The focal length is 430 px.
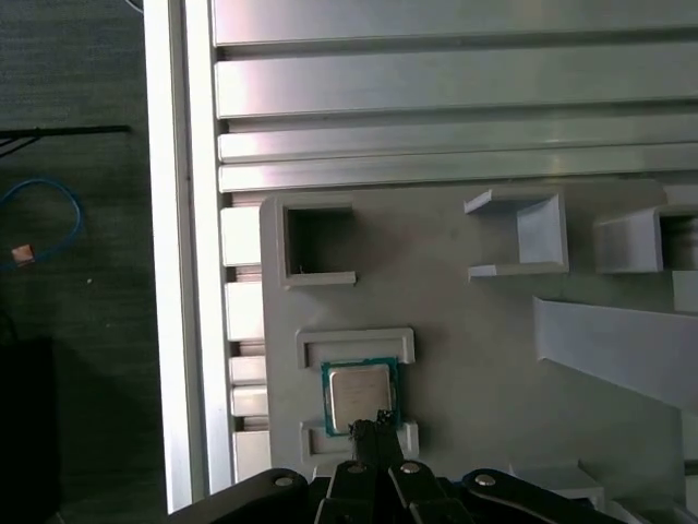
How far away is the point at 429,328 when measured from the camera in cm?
22.5

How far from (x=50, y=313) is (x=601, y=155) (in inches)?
48.50

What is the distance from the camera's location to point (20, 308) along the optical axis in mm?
1074

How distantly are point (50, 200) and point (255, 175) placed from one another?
1115 mm

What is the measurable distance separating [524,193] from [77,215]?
46.45 inches

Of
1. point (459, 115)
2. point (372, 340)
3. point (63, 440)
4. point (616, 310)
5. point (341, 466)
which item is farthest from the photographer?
point (63, 440)

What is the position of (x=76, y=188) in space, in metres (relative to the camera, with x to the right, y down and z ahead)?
(-0.688, -0.203, 1.088)

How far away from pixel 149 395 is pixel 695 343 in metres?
1.150

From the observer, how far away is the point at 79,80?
1.094 meters

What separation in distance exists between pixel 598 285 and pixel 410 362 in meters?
0.109

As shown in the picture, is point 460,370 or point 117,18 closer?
point 460,370

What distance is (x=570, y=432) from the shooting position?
22.6cm

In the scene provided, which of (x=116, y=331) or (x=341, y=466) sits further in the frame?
(x=116, y=331)

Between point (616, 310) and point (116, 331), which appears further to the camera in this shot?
point (116, 331)

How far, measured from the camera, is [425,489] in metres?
0.100

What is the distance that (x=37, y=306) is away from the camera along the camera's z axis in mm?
1074

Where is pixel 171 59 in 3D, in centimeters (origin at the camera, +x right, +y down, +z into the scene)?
(-9.5, -11.3, 23.2)

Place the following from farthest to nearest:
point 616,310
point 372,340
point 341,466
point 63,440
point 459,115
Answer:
point 63,440 > point 459,115 > point 372,340 > point 616,310 > point 341,466

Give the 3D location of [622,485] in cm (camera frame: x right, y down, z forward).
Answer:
(14.6, 11.5, 22.6)

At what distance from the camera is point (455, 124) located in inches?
9.26

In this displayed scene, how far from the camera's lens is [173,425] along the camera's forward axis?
0.229m

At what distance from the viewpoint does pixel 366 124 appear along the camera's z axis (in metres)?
0.235

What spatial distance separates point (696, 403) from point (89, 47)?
137.0cm
